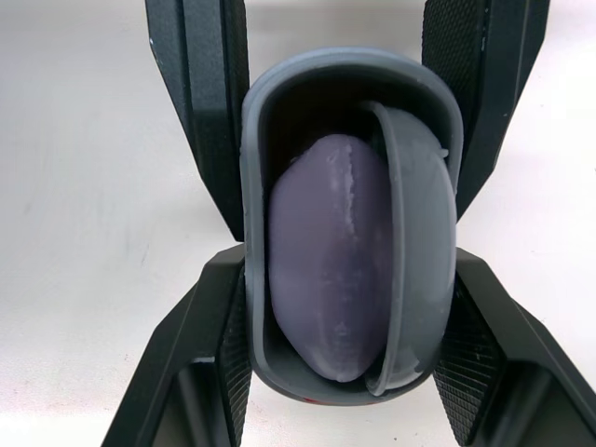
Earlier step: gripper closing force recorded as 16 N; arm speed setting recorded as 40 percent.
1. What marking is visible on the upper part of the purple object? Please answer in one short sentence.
A pale, uneven line runs down its upper part.
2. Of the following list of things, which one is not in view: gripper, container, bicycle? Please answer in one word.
Bicycle
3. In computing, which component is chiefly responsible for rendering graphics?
The graphics processing unit (GPU)
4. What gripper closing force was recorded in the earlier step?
16 N
5. Is the smooth purple soap bar located at (321, 270) or pixel (118, 166) the nearer one?
smooth purple soap bar located at (321, 270)
6. Along the viewing direction, how far away is the grey inner tray located at (414, 242)? [centimeters]
5.5
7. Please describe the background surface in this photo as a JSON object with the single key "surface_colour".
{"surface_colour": "white"}
